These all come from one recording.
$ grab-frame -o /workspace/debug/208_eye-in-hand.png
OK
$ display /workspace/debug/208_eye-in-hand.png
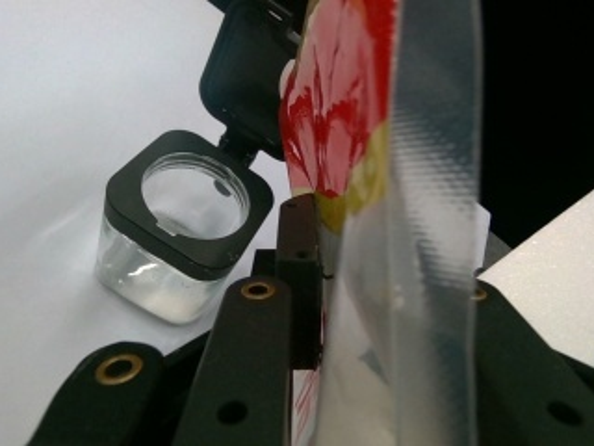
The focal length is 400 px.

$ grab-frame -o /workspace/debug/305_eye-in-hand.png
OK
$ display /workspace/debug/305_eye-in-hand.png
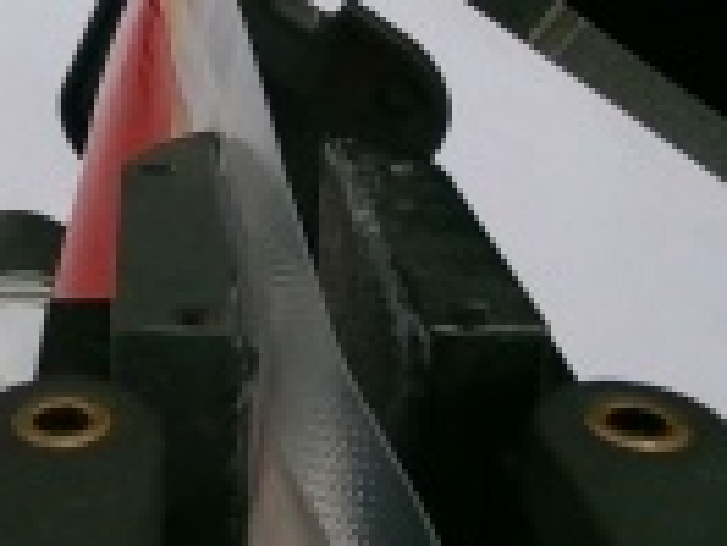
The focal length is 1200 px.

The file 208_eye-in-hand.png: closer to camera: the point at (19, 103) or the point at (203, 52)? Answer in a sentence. The point at (19, 103) is nearer.
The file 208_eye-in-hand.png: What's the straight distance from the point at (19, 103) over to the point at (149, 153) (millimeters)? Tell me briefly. Looks like 154 mm.
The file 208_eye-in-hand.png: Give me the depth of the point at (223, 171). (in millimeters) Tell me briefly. Depth: 234 mm.
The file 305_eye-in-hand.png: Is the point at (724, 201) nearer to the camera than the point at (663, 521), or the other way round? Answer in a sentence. The point at (663, 521) is closest.
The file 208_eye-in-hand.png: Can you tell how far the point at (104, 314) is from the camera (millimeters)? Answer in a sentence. It's about 235 mm away.
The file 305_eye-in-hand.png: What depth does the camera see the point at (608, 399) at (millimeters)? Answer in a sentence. Its depth is about 82 mm.
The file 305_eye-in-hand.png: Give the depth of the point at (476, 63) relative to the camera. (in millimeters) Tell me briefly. About 481 mm.
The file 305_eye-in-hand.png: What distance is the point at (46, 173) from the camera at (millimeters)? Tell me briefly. 368 mm from the camera.
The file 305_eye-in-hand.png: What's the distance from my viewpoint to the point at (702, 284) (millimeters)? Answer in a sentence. It's about 468 mm away.
